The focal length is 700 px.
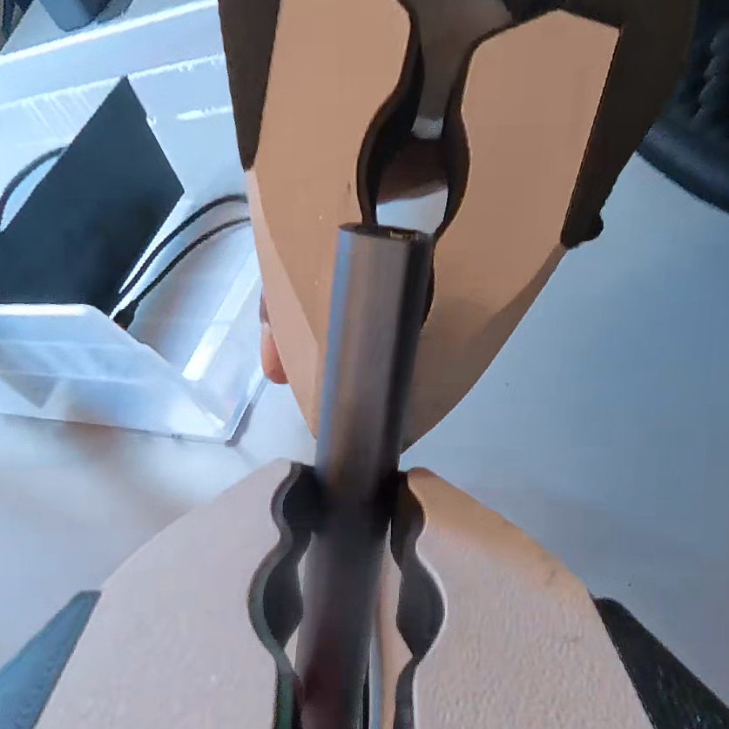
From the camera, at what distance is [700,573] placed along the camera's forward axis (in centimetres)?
22.4

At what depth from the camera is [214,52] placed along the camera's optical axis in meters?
0.43

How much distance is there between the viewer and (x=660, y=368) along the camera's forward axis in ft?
0.94

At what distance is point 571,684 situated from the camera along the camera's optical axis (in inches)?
2.95

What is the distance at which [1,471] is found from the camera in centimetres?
39.4

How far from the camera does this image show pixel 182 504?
0.33 metres

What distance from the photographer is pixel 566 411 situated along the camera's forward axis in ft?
0.94

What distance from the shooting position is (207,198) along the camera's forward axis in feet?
1.64

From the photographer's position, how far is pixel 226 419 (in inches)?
12.97

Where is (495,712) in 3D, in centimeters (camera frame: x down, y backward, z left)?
(3.9, -7.0, -1.4)
